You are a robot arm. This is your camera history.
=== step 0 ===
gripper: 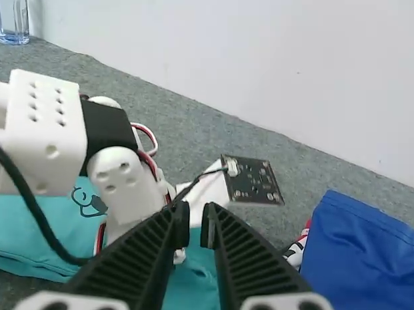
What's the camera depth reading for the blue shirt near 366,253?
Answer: 321 mm
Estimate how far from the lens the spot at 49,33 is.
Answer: 641 mm
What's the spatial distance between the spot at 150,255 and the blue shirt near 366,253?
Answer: 303 mm
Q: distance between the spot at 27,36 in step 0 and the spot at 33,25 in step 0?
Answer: 26 mm
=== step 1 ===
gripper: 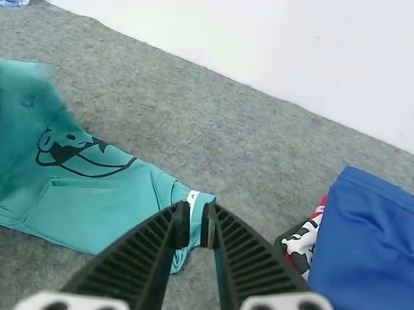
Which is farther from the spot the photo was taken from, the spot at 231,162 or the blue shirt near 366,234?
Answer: the spot at 231,162
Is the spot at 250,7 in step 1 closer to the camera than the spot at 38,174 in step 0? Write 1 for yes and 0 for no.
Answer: 0
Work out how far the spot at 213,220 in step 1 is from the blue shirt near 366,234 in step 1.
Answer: 247 mm
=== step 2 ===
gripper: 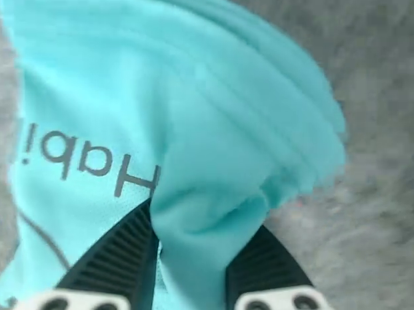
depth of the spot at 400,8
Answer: 120 mm
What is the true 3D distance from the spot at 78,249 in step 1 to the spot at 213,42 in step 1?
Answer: 416 mm
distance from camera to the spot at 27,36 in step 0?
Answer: 637 mm
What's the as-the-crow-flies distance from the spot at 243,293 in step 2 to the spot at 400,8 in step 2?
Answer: 125 mm
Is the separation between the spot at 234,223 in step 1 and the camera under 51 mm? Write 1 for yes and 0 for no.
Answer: 0
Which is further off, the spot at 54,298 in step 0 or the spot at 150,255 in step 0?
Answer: the spot at 150,255 in step 0
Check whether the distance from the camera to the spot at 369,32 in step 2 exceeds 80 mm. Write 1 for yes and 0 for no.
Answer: 1
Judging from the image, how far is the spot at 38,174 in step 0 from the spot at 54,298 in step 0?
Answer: 79 mm
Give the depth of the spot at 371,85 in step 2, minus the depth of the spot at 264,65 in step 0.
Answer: -407 mm
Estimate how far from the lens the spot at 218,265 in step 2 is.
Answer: 97 mm
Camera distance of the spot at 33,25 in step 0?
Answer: 640 mm
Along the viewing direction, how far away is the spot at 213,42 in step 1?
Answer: 548 mm
